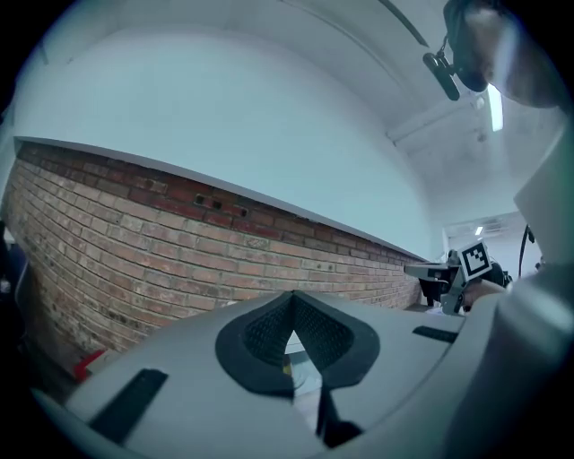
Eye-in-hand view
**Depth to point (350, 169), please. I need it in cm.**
I'd estimate 76.6 cm.

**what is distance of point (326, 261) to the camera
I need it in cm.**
Its depth is about 75.8 cm.

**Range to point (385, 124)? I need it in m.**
Close to 1.423 m.

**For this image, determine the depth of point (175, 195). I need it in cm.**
Its depth is about 46.6 cm.

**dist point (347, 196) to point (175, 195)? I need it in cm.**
84.1 cm

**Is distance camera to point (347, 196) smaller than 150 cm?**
yes

